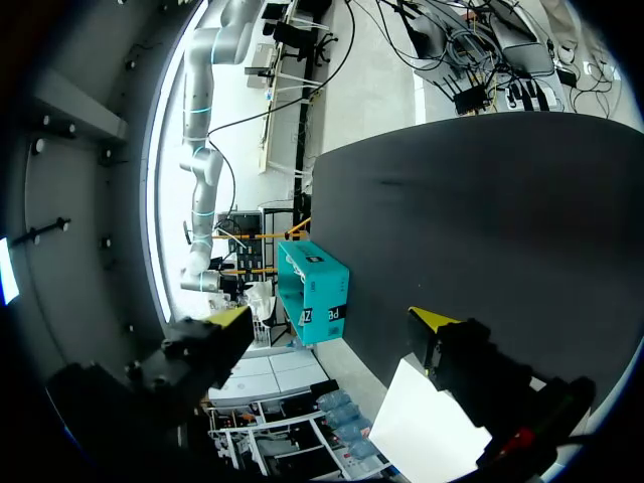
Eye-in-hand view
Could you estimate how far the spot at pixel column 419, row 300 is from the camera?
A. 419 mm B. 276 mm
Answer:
A
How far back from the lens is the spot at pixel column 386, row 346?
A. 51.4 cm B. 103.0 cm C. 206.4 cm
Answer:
A
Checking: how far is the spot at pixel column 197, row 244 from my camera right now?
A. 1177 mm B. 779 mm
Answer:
B
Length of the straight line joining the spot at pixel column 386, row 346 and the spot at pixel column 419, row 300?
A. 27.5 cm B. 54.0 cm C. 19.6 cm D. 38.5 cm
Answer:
C
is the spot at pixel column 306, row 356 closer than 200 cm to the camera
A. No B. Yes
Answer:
A
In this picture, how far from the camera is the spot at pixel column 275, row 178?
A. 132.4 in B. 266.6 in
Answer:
A
